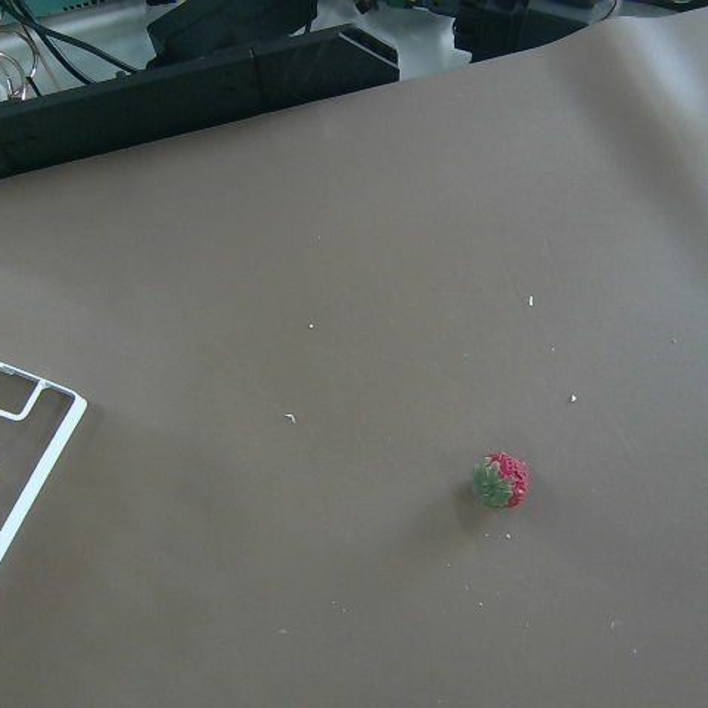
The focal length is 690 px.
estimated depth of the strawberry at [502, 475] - 38.6 centimetres
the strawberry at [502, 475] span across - 3.1 centimetres
